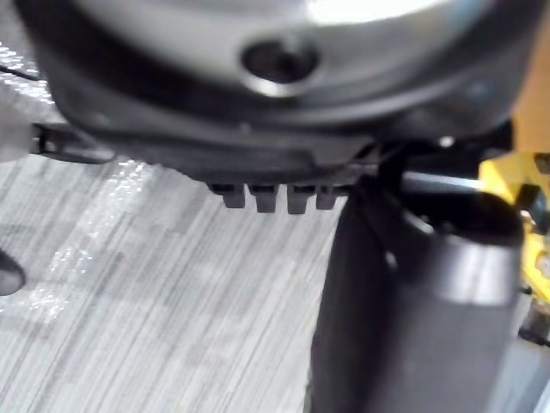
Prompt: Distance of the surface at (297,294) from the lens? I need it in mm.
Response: 869mm

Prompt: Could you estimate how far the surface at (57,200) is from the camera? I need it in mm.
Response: 522mm

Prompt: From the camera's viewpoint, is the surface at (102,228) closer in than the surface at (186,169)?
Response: no

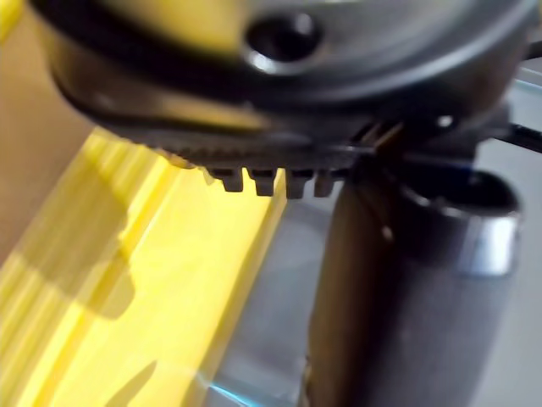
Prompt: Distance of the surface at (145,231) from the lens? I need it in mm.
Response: 137mm

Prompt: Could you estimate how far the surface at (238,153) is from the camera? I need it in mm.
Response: 63mm

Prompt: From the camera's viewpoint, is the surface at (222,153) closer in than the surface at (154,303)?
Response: yes

